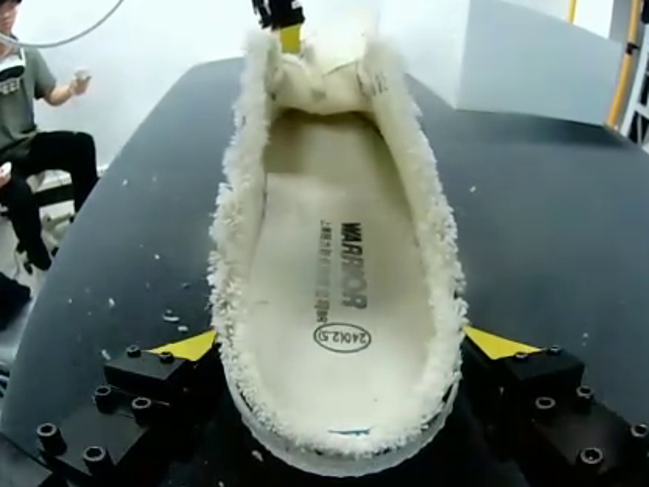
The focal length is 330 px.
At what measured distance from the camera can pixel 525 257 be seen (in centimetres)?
15.9

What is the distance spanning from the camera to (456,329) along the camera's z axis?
0.089 meters

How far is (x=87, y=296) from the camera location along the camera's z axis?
0.140 metres

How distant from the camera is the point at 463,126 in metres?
0.296

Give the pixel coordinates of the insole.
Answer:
(338, 283)

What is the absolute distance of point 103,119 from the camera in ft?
4.519

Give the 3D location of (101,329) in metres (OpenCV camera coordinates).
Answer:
(-0.106, 0.042, 0.126)

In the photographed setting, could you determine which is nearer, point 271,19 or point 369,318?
point 369,318

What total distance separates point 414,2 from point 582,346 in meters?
0.494

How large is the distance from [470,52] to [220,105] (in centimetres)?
29.5

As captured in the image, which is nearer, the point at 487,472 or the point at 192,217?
the point at 487,472

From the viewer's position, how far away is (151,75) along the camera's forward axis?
127.2 cm

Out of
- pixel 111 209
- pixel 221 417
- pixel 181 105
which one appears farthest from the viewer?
pixel 181 105

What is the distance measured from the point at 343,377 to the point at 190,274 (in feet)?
0.318

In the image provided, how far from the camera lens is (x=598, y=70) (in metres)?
0.296

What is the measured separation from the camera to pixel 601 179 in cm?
22.7

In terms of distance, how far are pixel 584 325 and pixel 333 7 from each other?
4.948 ft

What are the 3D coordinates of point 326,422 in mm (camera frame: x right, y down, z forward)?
(0, 49, 80)
